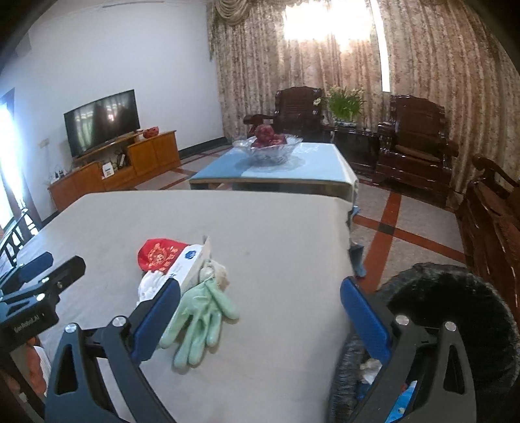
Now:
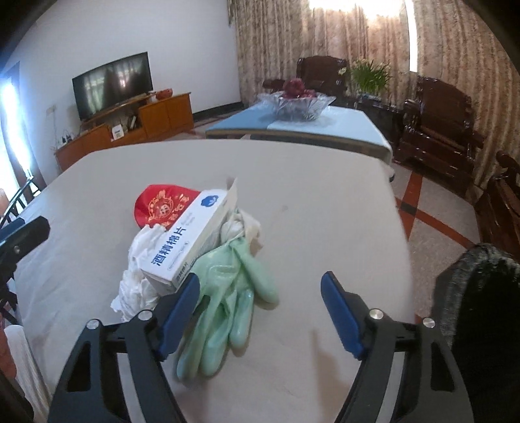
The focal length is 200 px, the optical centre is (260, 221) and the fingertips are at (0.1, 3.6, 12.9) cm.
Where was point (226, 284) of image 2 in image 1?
[203, 307]
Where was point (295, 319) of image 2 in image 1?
[251, 329]
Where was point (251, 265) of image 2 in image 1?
[218, 296]
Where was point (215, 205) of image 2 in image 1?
[194, 258]
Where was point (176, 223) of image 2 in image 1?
[169, 270]
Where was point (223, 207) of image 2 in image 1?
[199, 259]
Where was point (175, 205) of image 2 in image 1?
[168, 254]
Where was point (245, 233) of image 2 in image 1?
[215, 275]
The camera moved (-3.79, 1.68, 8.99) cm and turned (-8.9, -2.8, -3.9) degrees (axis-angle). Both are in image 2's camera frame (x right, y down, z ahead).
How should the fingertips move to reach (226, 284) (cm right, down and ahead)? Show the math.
Match in image 1: (203, 307)
Lens distortion: too large to triangulate
Estimated depth ≈ 13.8 cm
Right of the camera ≈ -2.5 cm
Down from the camera ≈ 4.6 cm
Offset = (right, down, depth) - fingertips = (-2.5, 4.6, 13.8) - (0.1, 3.6, 12.9) = (-2.6, 1.0, 0.9) cm
Between the fingers? maybe
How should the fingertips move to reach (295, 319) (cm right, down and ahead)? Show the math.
Match in image 1: (251, 329)
Lens distortion: too large to triangulate
Estimated depth ≈ 14.6 cm
Right of the camera ≈ 2.8 cm
Down from the camera ≈ 7.9 cm
Offset = (right, down, depth) - fingertips = (2.8, 7.9, 14.6) - (0.1, 3.6, 12.9) = (2.7, 4.3, 1.7) cm
Between the fingers? no
